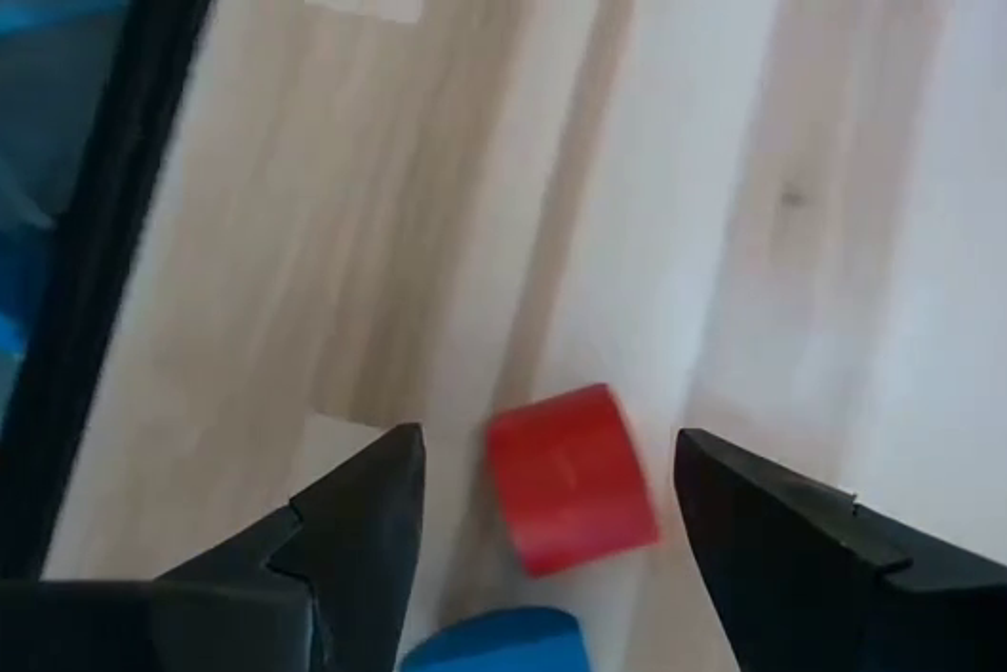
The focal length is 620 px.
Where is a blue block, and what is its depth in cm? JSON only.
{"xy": [518, 646], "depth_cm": 12.4}
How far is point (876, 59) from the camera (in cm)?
14.8
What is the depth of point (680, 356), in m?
0.15
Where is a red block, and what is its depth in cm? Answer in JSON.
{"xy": [560, 450], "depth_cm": 12.8}
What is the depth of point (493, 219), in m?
0.15
